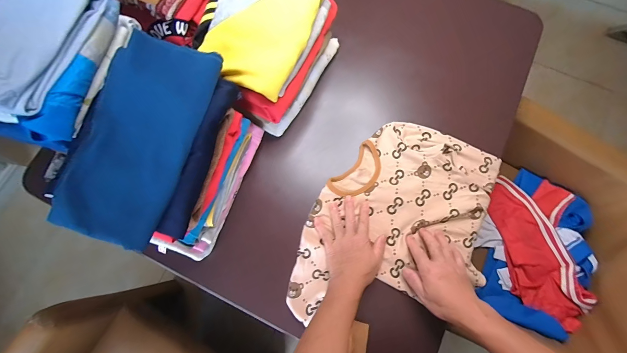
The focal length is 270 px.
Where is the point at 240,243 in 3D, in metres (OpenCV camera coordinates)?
(-0.174, 0.160, 0.638)

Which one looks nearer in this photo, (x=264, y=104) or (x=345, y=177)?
(x=264, y=104)

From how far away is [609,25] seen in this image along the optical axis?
5.556ft

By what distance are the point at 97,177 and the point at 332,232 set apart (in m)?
0.415

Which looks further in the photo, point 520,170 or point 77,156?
point 520,170

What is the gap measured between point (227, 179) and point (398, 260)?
1.274 ft

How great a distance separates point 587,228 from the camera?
2.789 ft

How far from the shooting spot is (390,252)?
1.850 feet

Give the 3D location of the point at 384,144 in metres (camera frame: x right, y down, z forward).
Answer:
(0.168, -0.076, 0.632)

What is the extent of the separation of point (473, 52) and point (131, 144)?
2.746 feet

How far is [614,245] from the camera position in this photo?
2.582 feet

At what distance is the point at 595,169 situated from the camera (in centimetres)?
79.8

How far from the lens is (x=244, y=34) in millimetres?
489

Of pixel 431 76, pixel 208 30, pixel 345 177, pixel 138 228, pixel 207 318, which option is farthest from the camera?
pixel 207 318

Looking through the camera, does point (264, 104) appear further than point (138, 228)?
Yes

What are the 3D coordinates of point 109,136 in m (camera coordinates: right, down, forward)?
(-0.285, -0.055, 0.373)

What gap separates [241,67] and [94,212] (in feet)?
1.044

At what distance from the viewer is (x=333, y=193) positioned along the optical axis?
23.74 inches

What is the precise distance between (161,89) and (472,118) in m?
0.732

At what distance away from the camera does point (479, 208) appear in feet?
1.921

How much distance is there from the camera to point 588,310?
77.9 cm

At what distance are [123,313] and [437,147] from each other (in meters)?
1.104

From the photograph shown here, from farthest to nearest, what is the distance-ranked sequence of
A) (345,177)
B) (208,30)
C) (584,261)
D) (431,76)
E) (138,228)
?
(584,261)
(431,76)
(345,177)
(208,30)
(138,228)
